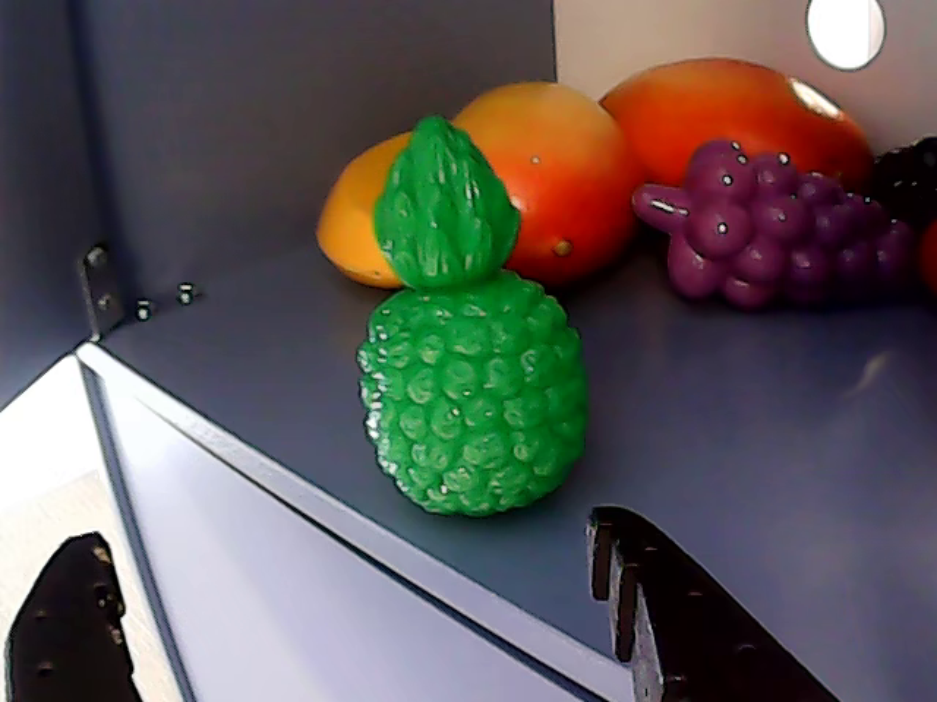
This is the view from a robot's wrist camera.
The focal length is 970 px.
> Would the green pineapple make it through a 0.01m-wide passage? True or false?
False
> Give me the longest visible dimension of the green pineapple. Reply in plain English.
The real-world length of the green pineapple comes to approximately 0.073m.
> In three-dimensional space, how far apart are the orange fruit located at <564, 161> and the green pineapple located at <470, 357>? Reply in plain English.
The vector from the orange fruit located at <564, 161> to the green pineapple located at <470, 357> has a length of 0.112m.
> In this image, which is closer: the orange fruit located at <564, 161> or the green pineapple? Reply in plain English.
Of the two, the orange fruit located at <564, 161> and the green pineapple, the one nearest the camera is the green pineapple.
